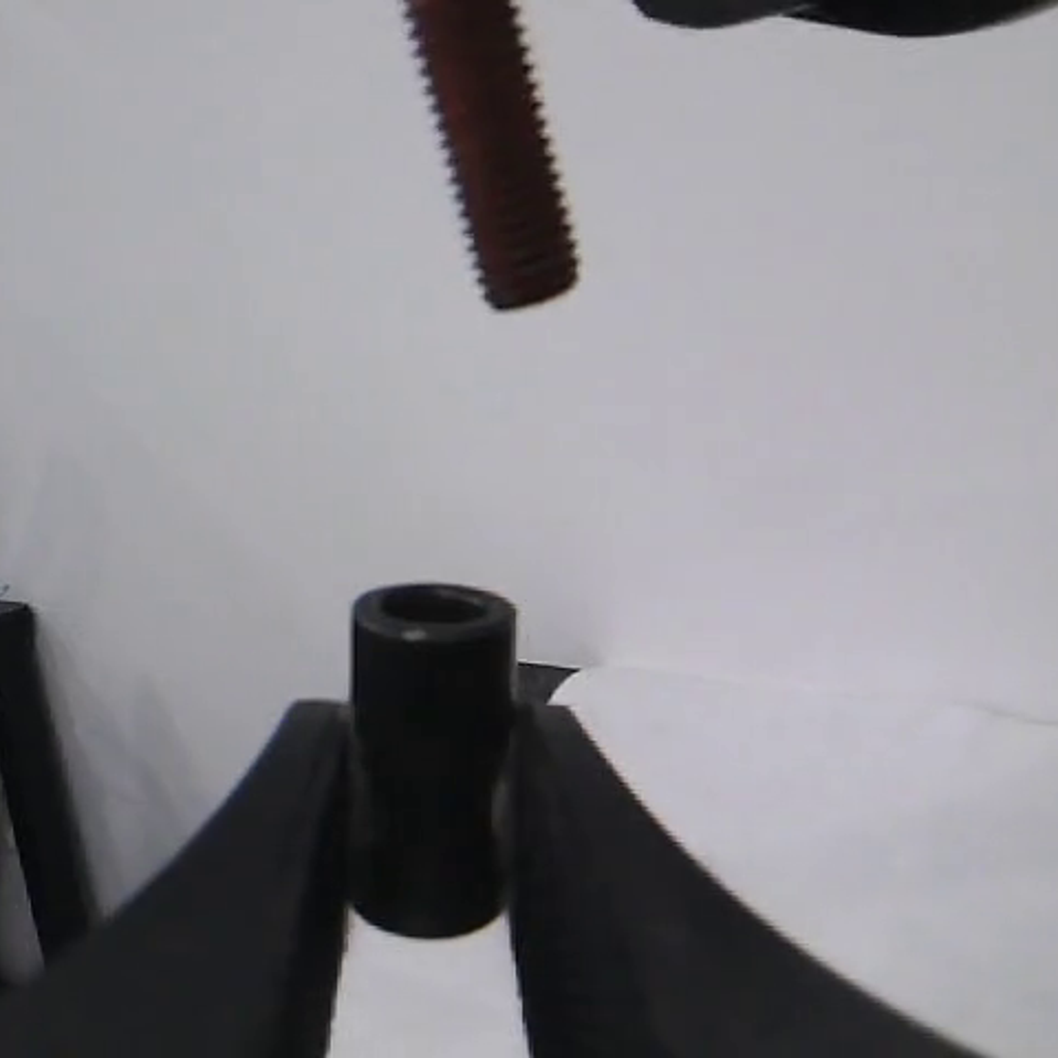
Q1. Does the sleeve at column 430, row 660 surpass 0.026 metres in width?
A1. no

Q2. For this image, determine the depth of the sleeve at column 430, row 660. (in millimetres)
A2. 105 millimetres

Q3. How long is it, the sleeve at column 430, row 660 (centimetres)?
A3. 3.5 centimetres

